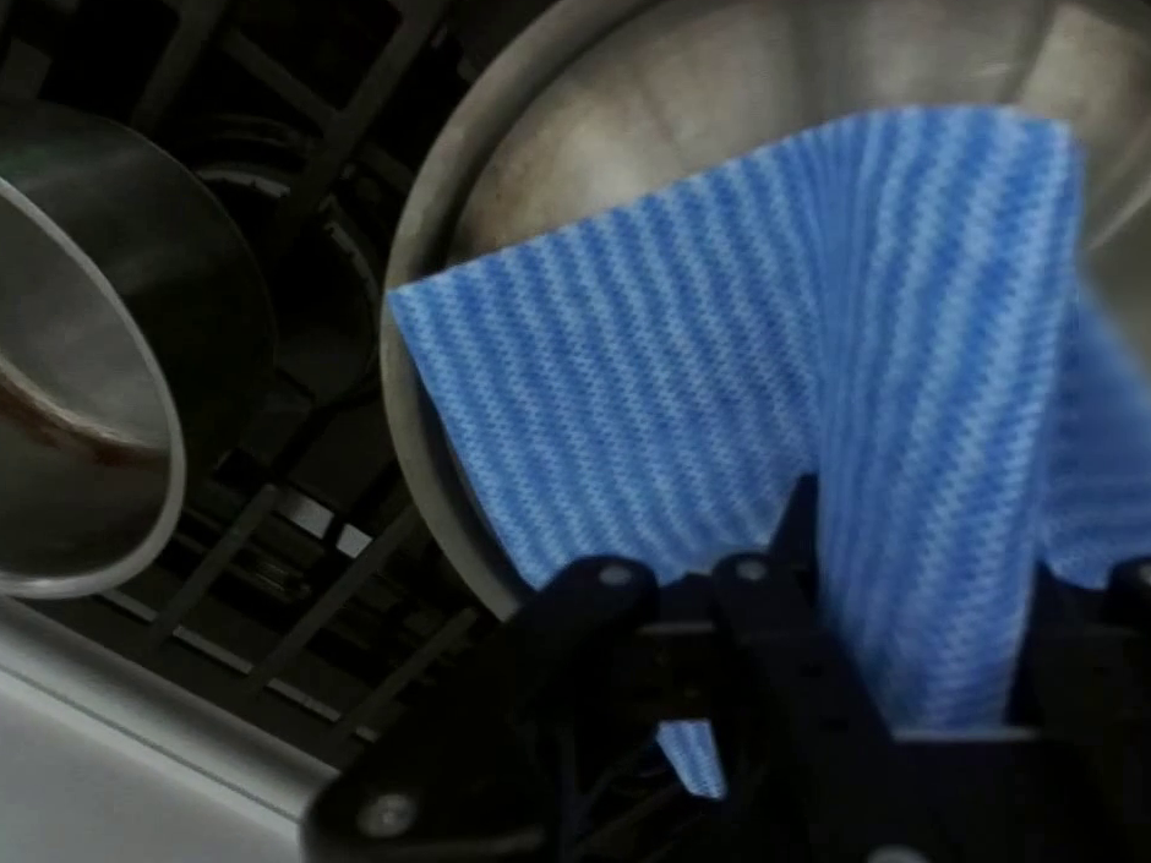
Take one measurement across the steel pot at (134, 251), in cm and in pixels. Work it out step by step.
Real size ≈ 15.1 cm
Opposite edges: (81, 113), (81, 596)
Size in pixels = 596 - 113 = 483 px
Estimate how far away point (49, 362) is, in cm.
34.1
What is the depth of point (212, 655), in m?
0.450
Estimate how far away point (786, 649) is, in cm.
10.1
